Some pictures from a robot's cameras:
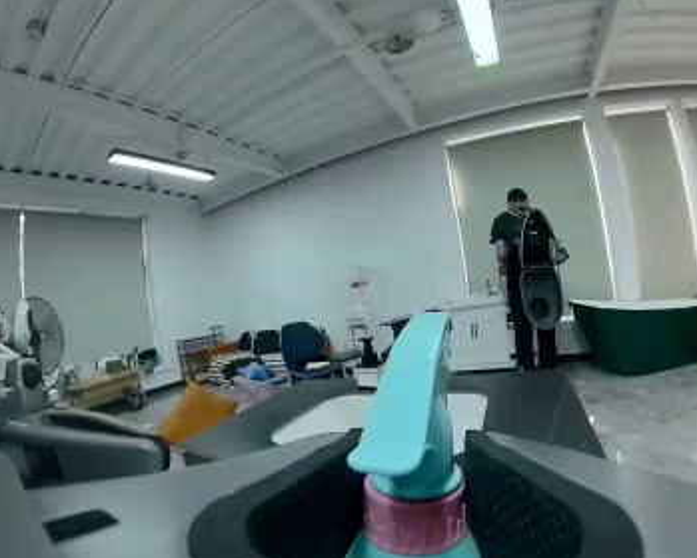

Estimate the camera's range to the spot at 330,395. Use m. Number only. 0.85
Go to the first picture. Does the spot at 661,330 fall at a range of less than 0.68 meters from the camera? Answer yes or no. No
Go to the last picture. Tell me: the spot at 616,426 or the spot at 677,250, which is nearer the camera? spot at 616,426
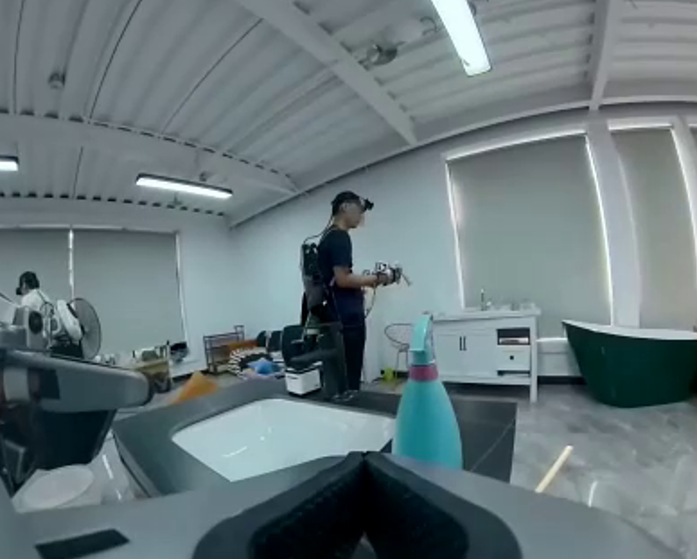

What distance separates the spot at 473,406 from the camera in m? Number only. 0.48
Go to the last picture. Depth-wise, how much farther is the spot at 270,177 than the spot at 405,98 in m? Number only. 1.22
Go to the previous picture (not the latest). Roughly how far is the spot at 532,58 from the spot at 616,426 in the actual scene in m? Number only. 3.12
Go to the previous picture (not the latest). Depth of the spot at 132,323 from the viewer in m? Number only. 4.11
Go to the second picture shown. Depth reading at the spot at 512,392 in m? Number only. 2.19
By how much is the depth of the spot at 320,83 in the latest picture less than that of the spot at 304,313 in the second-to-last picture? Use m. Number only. 1.90
